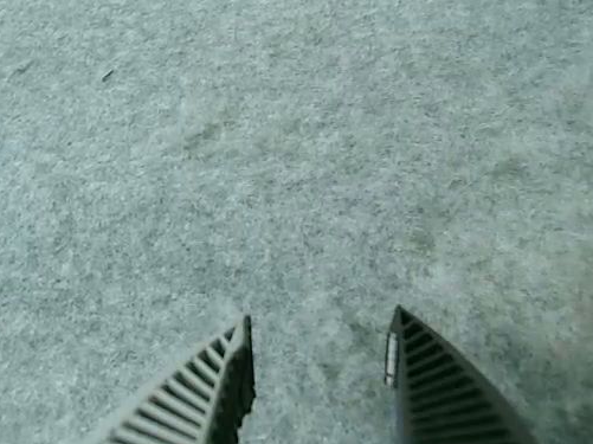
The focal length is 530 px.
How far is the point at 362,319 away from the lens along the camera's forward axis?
17.8 cm

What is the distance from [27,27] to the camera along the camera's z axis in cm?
33.7

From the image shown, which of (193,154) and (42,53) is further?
(42,53)

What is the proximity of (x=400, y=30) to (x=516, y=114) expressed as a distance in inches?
2.92

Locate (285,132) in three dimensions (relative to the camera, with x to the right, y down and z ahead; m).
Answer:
(-0.005, -0.039, 0.234)

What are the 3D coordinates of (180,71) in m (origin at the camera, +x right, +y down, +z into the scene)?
(-0.058, -0.075, 0.276)

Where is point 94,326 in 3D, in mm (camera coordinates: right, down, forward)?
(-78, 40, 207)

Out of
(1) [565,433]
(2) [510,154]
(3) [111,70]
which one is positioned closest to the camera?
(1) [565,433]

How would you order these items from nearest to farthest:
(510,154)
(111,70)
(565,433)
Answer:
1. (565,433)
2. (510,154)
3. (111,70)

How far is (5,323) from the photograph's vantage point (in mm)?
219

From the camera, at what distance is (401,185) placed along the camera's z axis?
20.1 cm

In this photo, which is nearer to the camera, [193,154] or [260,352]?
[260,352]

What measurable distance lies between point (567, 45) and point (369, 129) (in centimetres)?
8.3

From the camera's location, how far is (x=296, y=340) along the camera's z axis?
18.1 centimetres

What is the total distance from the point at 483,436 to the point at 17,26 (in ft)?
1.186

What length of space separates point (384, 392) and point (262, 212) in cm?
8.7

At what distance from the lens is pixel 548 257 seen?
0.550 ft

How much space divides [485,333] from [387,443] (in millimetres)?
45

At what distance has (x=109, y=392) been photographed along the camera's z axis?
0.189 metres

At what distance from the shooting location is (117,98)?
278 mm

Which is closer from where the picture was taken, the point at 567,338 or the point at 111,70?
the point at 567,338

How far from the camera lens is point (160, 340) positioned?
0.195 meters
